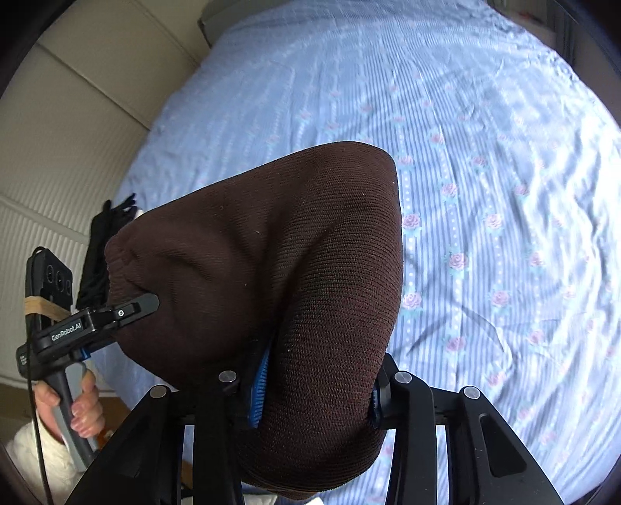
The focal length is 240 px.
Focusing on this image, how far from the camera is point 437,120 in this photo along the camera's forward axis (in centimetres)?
26.3

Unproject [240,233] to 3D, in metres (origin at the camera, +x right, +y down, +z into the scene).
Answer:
(-0.045, -0.020, 0.141)

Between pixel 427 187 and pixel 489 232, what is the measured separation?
89 millimetres

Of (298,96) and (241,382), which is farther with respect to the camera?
(298,96)

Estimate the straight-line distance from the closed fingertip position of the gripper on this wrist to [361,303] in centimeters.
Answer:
5.3

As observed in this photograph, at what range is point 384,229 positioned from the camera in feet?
0.32

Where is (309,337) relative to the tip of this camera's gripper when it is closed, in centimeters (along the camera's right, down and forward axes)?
(-0.3, -1.2, -4.7)

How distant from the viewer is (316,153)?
12.7 centimetres

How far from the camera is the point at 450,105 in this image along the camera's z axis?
0.855 ft

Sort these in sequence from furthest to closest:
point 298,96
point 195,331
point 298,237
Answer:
point 298,96
point 195,331
point 298,237

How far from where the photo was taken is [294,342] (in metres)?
0.08

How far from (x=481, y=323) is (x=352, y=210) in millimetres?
193

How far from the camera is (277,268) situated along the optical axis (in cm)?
11.4

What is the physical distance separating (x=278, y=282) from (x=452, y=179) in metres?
0.25

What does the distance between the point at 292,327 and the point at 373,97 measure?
391 mm

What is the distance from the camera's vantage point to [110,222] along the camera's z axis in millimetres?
380

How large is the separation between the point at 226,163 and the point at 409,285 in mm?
364

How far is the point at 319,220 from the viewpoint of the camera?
0.358ft

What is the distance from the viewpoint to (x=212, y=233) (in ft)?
0.48

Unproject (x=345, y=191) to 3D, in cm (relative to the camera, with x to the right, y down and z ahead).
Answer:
(1.5, -3.6, 11.0)

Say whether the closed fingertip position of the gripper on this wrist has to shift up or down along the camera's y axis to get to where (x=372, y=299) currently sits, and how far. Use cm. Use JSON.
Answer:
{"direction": "up", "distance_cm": 2.5}

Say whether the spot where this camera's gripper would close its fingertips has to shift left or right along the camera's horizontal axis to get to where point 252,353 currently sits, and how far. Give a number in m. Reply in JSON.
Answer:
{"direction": "left", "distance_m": 0.025}

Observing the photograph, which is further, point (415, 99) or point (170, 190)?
point (170, 190)

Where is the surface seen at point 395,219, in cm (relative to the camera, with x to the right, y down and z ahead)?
(3.8, -2.2, 10.4)

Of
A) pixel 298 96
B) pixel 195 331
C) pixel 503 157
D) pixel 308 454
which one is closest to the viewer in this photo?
pixel 308 454

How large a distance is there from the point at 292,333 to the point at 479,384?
0.712ft
